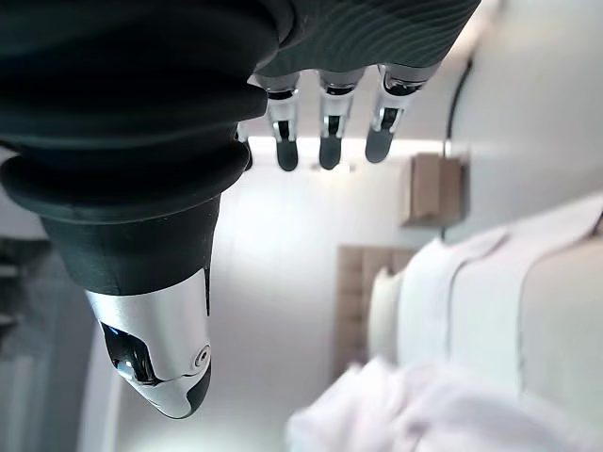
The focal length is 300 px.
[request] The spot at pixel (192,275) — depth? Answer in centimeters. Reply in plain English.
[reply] The spot at pixel (192,275) sits about 6.8 cm away.
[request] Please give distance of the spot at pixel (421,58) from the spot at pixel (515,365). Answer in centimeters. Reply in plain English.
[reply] Just about 81.5 cm.
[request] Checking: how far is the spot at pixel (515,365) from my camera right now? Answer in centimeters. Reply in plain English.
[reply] 67.0 cm from the camera.
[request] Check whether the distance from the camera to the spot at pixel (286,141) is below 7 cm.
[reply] no
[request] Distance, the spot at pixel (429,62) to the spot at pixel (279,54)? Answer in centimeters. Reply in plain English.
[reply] Just about 5.6 cm.
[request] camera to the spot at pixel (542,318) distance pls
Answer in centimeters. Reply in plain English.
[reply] Somewhere near 60.3 cm.
